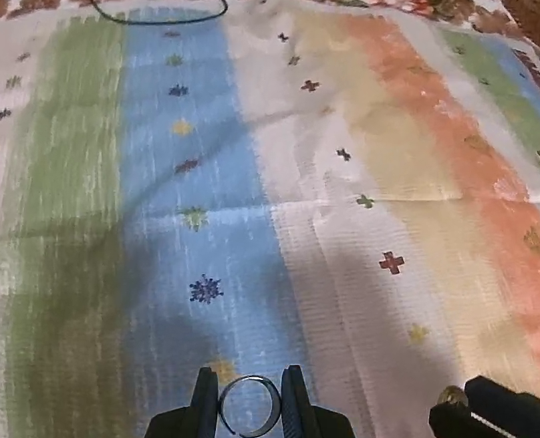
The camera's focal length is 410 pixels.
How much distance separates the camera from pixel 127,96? Roughly 39.3 centimetres from the viewpoint.
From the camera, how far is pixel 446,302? 29.6 centimetres, roughly.
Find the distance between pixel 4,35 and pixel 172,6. Estimated: 24.8 centimetres.
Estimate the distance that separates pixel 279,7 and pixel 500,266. Looks like 45.9 centimetres.
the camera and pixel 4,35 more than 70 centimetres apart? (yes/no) no
